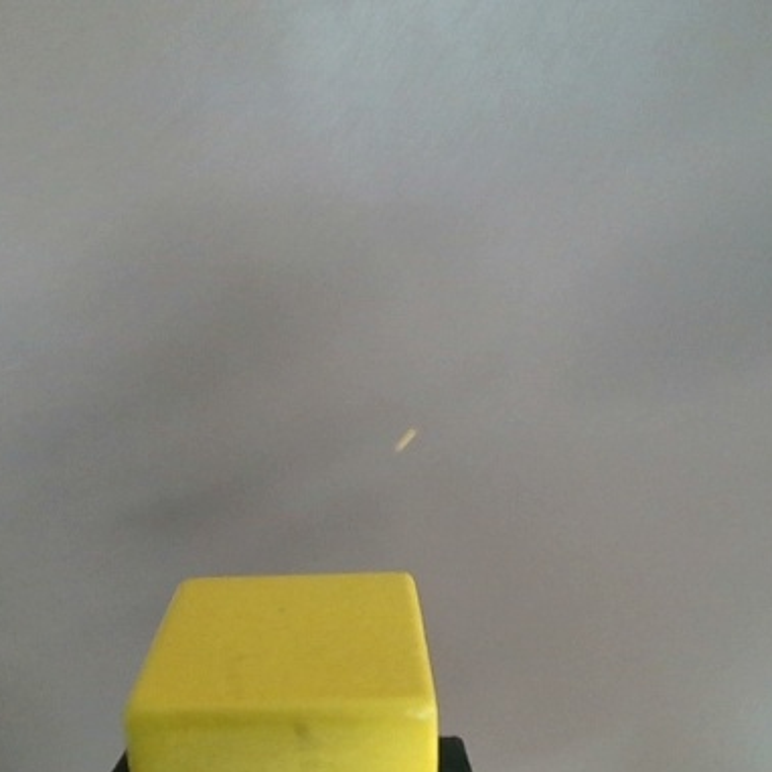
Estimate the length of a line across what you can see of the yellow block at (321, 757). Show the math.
Physical span ≈ 4.9 cm
Edge pixels: (129, 764), (439, 754)
Span in the image = √((439 - 129)² + (764 - 754)²) = 310 px
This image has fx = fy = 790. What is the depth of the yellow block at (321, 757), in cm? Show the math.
Distance from the camera = focal length × physical span / span in the image = 790 × 4.9 / 310 = 12.5 cm
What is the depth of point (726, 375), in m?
0.330
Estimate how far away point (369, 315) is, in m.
0.316
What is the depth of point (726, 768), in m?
0.418
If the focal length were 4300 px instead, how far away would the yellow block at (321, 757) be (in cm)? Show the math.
Distance from the camera = focal length × physical span / span in the image = 4300 × 4.9 / 310 = 68.0 cm
